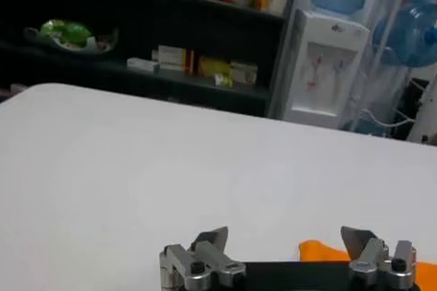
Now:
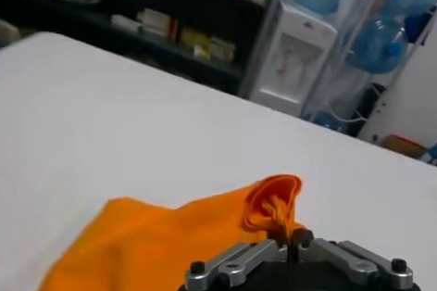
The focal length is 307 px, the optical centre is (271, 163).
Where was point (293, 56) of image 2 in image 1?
[323, 65]
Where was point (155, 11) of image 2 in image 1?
[169, 47]
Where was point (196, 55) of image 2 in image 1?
[218, 83]
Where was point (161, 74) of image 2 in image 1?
[193, 110]
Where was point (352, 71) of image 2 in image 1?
[388, 70]
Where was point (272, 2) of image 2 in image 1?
[291, 12]
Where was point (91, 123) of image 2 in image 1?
[105, 207]
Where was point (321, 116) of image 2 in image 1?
[362, 124]
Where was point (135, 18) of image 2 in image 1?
[150, 57]
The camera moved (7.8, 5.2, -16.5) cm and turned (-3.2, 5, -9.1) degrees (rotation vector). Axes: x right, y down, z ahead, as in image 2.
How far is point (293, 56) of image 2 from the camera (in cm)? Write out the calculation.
Same point in image 1: (323, 65)
Lens distortion: small
With the camera's turn undone = (323, 65) rotated by (3.2, -5, 9.1) degrees = (313, 55)
Shift in x = 313 - 293 = 20 px
Pixels from centre = 313 - 271 = 42 px
Depth = (focal length * move right - pixels from centre * move ahead) / shift = (307 * 7.8 - 42 * (-16.5)) / 20 = (2394.6 - (-693)) / 20 = 3087.6 / 20 = 154.4 cm
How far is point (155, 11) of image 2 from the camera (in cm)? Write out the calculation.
Same point in image 1: (169, 47)
Lens distortion: small
With the camera's turn undone = (169, 47) rotated by (3.2, -5, 9.1) degrees = (158, 5)
Shift in y = 5 - 11 = -6 px, too small to triangulate
Estimated depth ~ 162.2 cm
